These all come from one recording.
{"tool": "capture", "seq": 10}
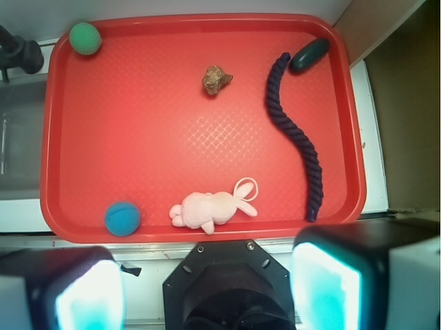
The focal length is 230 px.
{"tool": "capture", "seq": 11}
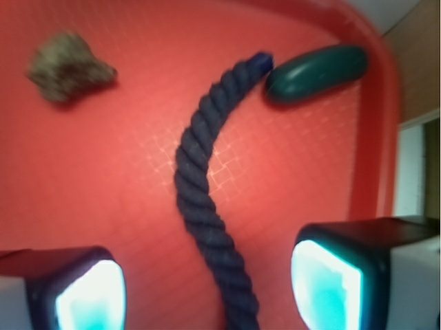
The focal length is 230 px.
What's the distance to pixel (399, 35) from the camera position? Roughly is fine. 135 mm
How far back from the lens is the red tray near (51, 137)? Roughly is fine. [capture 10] 285 mm
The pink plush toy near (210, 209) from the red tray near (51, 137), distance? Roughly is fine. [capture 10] 226 mm
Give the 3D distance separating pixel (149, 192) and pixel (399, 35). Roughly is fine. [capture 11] 189 mm
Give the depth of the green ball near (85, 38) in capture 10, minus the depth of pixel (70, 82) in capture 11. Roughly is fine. 178 mm
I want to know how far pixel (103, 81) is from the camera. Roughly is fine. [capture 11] 117 mm
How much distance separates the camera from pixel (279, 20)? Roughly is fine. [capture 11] 145 mm
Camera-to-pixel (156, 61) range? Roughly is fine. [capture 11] 130 mm
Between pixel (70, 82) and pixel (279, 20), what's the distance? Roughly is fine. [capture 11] 134 mm
